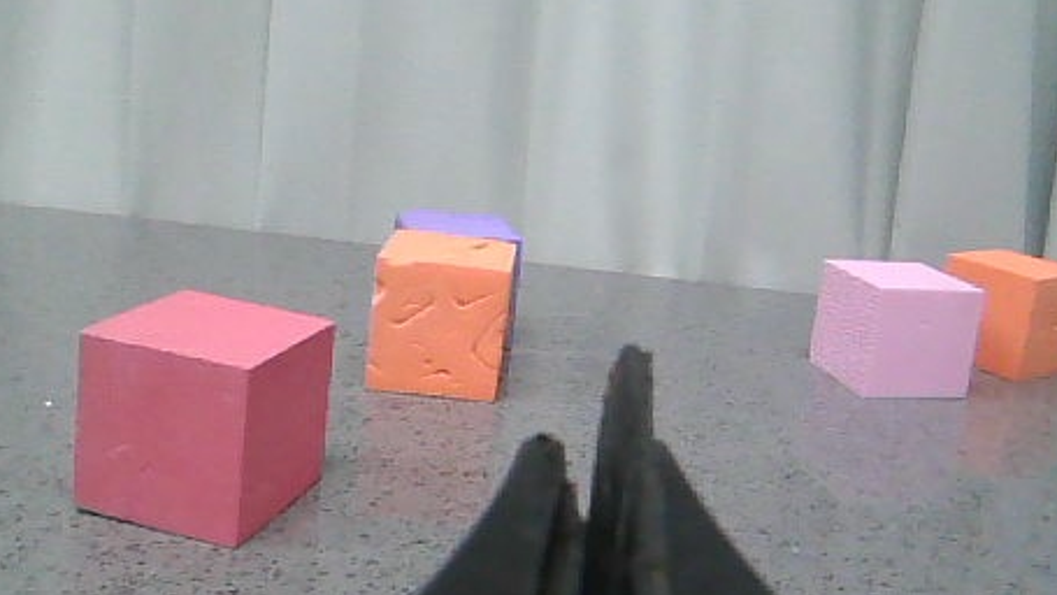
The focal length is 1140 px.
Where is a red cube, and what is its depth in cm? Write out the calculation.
Location: (203, 391)
Edge pixels: (76, 406), (324, 428)
Size in the image = √((324 − 76)² + (428 − 406)²) = 249 px
Real size ≈ 8.1 cm
Distance = focal length × real size / size in the image = 1140 × 8.1 / 249 = 37.1 cm
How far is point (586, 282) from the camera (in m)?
0.761
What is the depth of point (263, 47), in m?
0.772
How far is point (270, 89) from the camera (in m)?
0.777
